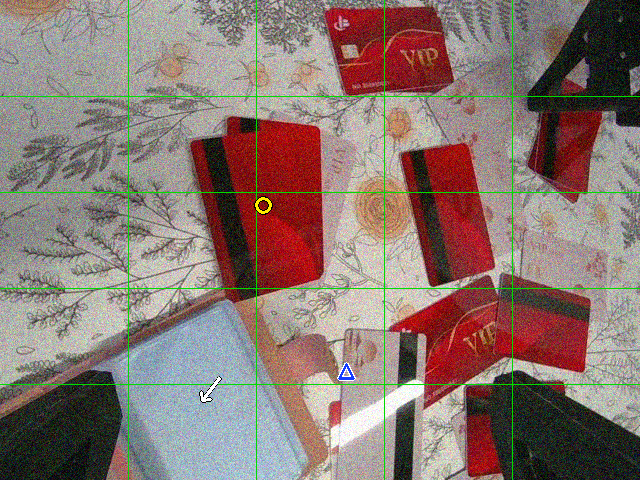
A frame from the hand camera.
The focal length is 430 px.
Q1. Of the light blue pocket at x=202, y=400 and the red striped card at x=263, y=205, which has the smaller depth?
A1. light blue pocket

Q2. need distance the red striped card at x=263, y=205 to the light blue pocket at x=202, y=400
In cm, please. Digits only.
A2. 10.1

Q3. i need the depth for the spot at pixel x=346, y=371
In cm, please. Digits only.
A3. 24.2

